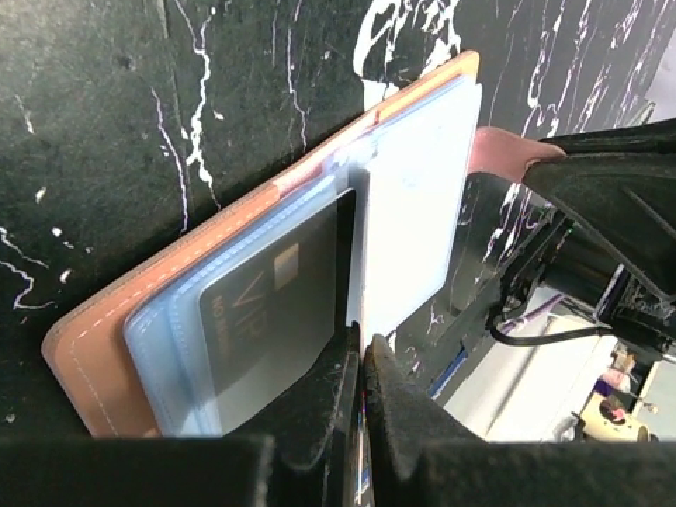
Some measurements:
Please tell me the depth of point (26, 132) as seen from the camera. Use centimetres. 8.2 centimetres
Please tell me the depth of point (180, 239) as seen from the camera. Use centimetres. 11.4 centimetres
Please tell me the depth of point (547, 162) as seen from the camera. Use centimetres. 21.2 centimetres
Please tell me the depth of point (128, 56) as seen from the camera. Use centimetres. 8.9 centimetres
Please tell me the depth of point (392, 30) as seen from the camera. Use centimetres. 14.5 centimetres
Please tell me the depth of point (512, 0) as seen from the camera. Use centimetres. 19.6 centimetres
